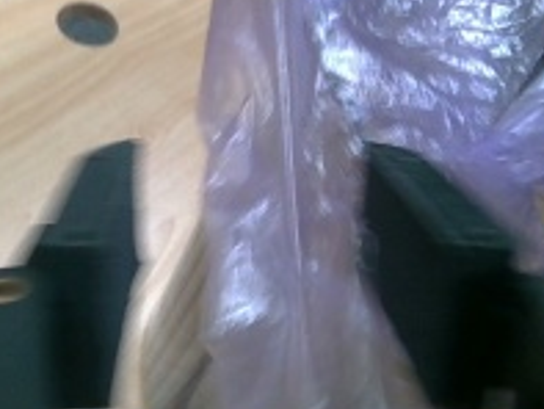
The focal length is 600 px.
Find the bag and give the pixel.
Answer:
(443, 34)

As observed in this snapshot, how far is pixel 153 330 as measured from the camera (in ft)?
1.13

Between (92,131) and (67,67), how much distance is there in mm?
60

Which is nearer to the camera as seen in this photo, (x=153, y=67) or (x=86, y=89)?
(x=86, y=89)

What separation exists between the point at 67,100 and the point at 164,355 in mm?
198

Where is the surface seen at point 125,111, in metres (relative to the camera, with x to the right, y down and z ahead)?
(-0.107, -0.067, 0.424)

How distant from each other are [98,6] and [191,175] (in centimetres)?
17.3

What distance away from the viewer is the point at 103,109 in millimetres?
418

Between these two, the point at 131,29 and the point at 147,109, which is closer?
the point at 147,109

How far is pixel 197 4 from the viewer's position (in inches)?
20.39

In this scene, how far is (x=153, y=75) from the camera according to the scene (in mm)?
452

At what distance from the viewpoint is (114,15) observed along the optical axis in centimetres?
47.0

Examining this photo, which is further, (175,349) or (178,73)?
(178,73)

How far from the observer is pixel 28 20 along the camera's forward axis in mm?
433

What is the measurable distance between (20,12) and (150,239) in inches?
8.37

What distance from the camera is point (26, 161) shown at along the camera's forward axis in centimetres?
37.2

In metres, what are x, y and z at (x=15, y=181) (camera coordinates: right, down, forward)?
(-0.162, -0.014, 0.362)

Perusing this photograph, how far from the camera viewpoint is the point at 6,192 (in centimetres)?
35.6
